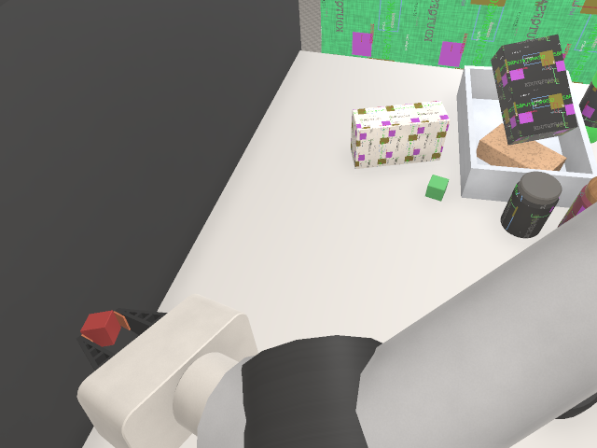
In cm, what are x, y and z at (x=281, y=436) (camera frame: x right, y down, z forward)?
(-0.9, 10.7, 22.6)

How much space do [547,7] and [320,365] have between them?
48.96 inches

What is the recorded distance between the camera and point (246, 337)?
35.2 centimetres

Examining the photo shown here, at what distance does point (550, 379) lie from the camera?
21.0 cm

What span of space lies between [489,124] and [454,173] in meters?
0.162

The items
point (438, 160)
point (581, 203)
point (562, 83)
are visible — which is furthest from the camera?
point (438, 160)

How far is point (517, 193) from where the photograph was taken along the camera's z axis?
0.698 m

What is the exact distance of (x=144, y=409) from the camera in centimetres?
28.2

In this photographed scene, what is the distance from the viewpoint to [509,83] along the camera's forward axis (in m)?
0.767

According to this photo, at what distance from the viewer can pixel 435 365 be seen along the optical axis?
223 millimetres

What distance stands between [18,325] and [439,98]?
2.901 feet

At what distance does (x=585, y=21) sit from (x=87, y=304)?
4.234 feet

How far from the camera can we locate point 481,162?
33.59 inches

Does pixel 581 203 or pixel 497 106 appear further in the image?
pixel 497 106

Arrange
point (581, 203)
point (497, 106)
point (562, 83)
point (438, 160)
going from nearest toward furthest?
point (581, 203) < point (562, 83) < point (438, 160) < point (497, 106)

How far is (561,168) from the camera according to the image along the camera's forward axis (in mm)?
832

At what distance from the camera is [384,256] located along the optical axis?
741mm

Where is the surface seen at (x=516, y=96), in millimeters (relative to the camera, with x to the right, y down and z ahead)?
(373, -218, 765)

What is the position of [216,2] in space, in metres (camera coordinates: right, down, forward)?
(-0.125, -0.341, 0.687)

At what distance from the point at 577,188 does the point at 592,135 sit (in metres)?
0.188

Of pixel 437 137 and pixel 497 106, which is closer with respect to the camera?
pixel 437 137

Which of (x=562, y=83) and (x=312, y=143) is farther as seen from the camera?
(x=312, y=143)

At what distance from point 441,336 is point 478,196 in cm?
62.7
